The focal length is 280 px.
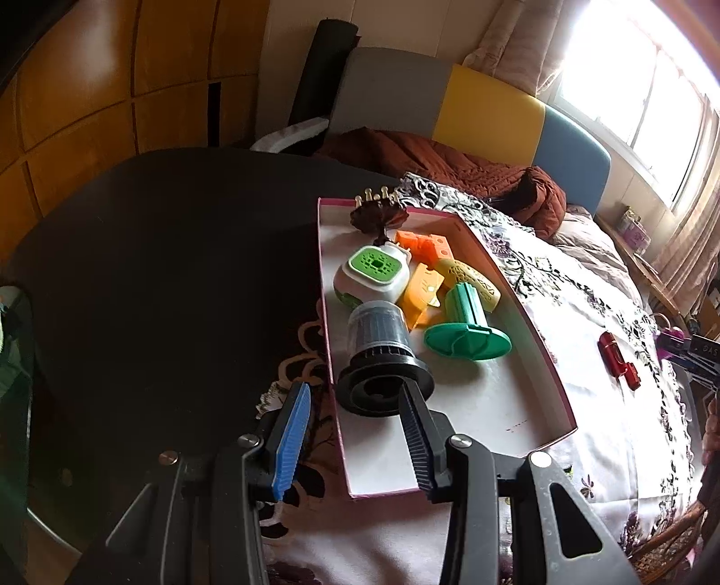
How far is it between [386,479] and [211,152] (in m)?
0.647

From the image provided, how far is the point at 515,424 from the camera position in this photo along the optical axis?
7.25 inches

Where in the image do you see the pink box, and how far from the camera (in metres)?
[530,333], 0.223 metres

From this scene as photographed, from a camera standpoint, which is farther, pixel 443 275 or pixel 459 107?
pixel 459 107

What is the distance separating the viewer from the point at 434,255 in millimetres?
280

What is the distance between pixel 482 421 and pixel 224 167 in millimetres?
537

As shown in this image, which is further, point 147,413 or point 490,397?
point 490,397

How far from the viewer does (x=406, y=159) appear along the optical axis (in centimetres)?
64.3

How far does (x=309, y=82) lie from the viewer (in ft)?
2.629

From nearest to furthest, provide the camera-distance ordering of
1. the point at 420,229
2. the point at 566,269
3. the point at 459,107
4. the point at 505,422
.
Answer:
the point at 505,422, the point at 420,229, the point at 566,269, the point at 459,107

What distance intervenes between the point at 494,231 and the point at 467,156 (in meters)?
0.524

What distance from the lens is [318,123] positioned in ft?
2.579

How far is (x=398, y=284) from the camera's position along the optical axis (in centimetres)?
21.0

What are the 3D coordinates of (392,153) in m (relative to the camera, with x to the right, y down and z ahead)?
(0.105, -0.436, 0.656)

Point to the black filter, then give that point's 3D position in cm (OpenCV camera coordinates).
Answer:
(383, 364), at (1.6, 2.7, 14.6)

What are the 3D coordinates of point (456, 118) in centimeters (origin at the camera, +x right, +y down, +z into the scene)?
(35.3, -67.9, 73.3)

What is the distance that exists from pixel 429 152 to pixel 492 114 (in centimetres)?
33.7

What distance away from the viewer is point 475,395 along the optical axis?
0.198 m

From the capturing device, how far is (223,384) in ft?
0.570
